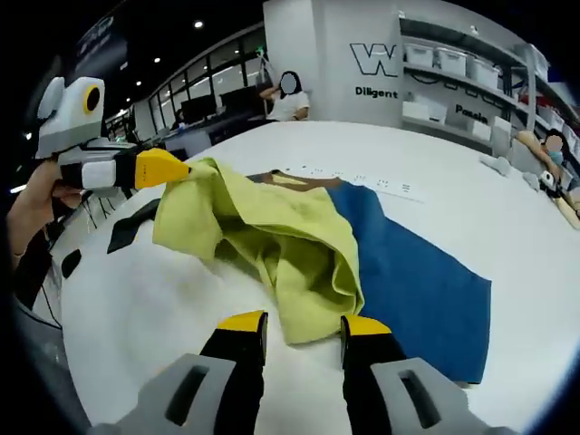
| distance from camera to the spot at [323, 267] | 0.161 m |
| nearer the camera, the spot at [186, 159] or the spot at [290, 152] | The spot at [290, 152] |
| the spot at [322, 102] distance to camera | 2.072 m |
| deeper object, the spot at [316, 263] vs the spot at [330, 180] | The spot at [330, 180] |
